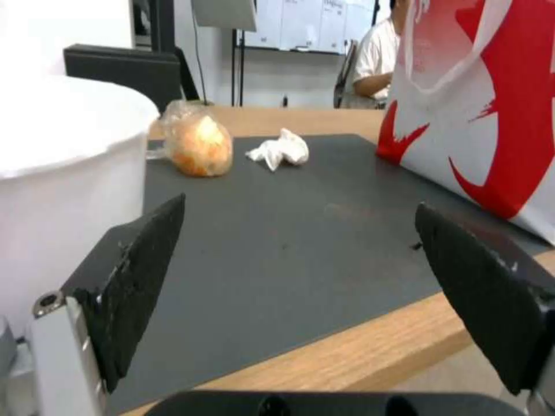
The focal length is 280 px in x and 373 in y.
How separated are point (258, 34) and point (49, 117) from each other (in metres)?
2.596

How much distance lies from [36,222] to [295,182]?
0.305 meters

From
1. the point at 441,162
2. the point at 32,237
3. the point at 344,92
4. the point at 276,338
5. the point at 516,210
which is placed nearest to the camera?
the point at 32,237

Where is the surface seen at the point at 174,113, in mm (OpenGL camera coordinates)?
(-146, 103, -401)

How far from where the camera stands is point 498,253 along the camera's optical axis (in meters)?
0.083

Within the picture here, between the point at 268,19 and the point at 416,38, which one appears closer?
the point at 416,38

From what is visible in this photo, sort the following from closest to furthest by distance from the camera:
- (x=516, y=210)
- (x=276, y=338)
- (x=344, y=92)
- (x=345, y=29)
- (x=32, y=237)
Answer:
(x=32, y=237) < (x=276, y=338) < (x=516, y=210) < (x=344, y=92) < (x=345, y=29)

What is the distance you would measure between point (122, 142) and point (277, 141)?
11.90 inches

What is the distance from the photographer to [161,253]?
101mm

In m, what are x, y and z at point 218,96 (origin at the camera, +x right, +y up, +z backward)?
(-0.568, 0.829, -2.753)

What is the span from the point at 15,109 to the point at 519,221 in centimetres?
56.4

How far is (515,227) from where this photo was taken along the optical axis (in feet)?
1.192

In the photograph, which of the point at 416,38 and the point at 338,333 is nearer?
the point at 338,333

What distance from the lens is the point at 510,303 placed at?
0.077 m

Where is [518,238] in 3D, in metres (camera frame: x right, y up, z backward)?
(0.299, -0.027, -0.343)

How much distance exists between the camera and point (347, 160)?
0.511m

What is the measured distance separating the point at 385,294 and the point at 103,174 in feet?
0.747

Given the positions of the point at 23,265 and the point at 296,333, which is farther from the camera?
the point at 296,333

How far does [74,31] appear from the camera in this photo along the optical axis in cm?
56.8

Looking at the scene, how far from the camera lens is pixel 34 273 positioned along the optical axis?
6.35 inches

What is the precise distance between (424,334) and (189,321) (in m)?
0.179

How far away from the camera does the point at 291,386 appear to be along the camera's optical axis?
17.3 centimetres

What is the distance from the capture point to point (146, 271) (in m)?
0.091
